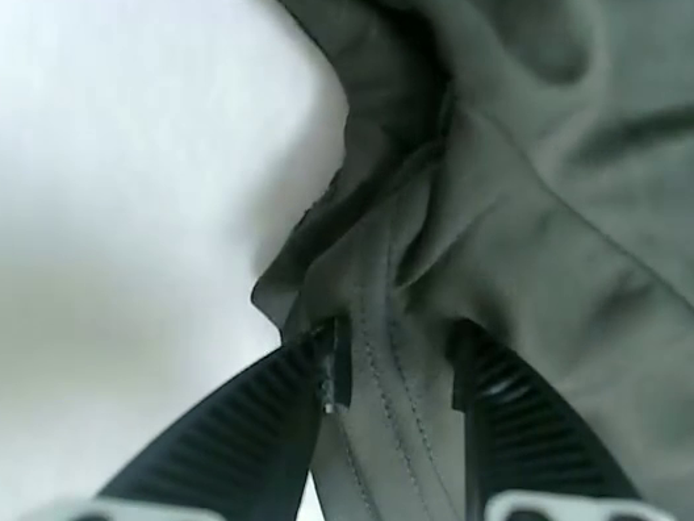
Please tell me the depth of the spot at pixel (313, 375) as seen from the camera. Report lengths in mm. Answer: 114
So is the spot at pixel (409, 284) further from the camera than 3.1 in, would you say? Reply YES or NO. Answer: YES
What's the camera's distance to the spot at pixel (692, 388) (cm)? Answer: 14.5
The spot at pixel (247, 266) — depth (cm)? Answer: 14.3
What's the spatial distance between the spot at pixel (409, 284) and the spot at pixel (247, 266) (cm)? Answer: 3.9
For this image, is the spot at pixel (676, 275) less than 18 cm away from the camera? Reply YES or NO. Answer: YES
